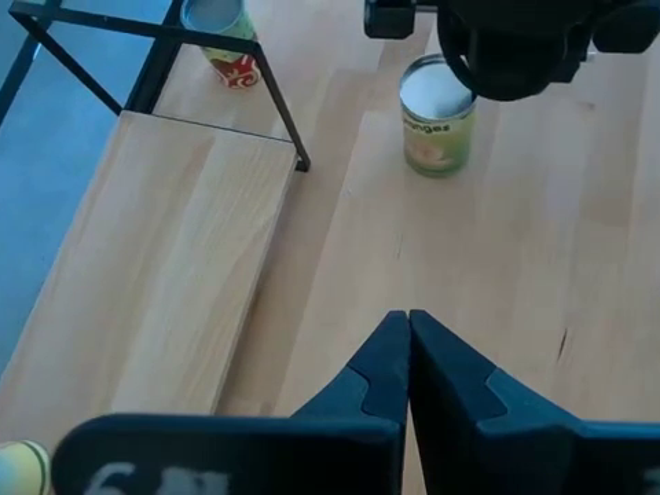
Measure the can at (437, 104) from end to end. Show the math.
Real span: about 11.4 cm
Endpoints: (437, 54), (437, 176)
Span in the image = 176 - 54 = 122 px
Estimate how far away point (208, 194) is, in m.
0.428
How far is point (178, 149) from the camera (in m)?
0.444
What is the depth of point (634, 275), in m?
0.412
